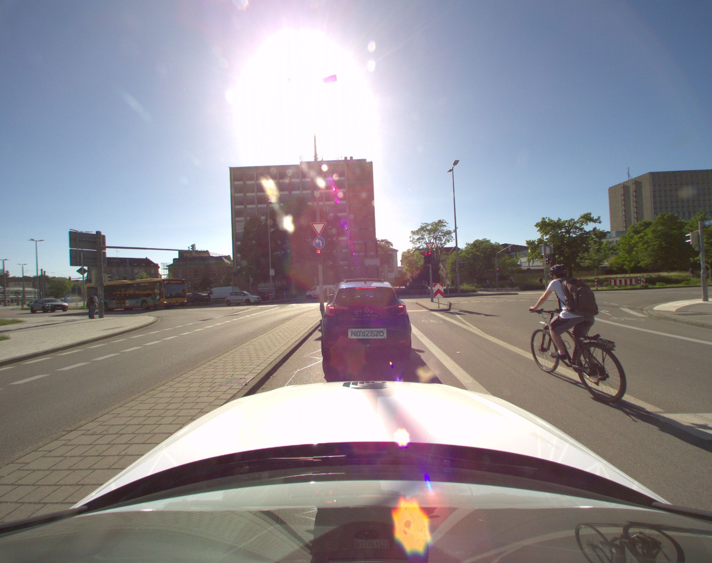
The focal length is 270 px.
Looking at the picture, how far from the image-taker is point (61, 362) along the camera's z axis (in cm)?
617

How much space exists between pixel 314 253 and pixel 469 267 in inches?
1117

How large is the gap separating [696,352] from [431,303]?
10733mm

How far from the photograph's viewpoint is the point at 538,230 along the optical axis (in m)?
47.1

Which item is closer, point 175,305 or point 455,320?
point 455,320

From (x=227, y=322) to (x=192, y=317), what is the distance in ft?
18.8

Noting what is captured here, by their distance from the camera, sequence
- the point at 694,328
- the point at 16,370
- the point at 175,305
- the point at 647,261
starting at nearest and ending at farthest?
the point at 16,370 → the point at 694,328 → the point at 175,305 → the point at 647,261

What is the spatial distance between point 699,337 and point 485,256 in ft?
122

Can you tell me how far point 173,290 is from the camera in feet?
91.6

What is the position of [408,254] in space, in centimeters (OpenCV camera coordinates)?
(1399, -742, 7877)

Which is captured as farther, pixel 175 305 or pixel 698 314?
pixel 175 305

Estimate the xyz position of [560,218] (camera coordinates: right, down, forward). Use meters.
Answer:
(33.30, -10.03, 44.45)

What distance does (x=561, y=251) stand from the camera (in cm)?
4373

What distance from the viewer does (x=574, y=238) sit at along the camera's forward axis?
139 feet

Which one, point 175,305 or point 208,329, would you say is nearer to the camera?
point 208,329

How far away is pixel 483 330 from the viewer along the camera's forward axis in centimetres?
807

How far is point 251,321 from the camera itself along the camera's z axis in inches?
452

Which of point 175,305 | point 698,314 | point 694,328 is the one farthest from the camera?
point 175,305

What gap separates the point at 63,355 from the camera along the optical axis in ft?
22.6

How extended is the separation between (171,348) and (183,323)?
6877 mm

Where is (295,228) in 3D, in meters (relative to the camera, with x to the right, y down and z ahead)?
(-12.58, -9.74, 51.10)

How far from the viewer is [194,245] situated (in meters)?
27.1

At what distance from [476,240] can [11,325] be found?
169 ft
